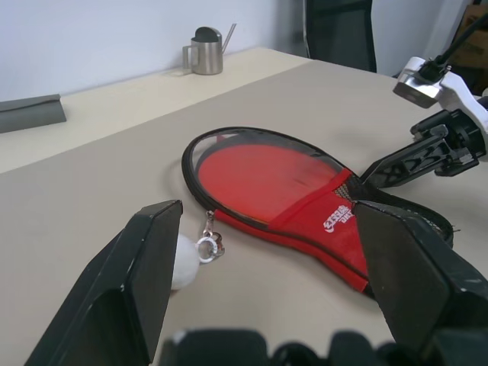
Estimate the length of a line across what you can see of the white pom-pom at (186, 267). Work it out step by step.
Physical span ≈ 3.3 cm
Edge pixels: (184, 286), (190, 240)
Span in the image = √((190 − 184)² + (286 − 240)²) = 46 px
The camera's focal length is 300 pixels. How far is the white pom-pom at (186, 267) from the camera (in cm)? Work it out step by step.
Depth = focal length × physical span ÷ span in the image = 300 × 3.3 ÷ 46 = 21.5 cm
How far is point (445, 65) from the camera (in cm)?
25.8
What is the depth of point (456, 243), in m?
0.270
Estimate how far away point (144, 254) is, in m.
0.067
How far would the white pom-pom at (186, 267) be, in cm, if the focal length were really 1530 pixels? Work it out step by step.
Depth = focal length × physical span ÷ span in the image = 1530 × 3.3 ÷ 46 = 109.8 cm
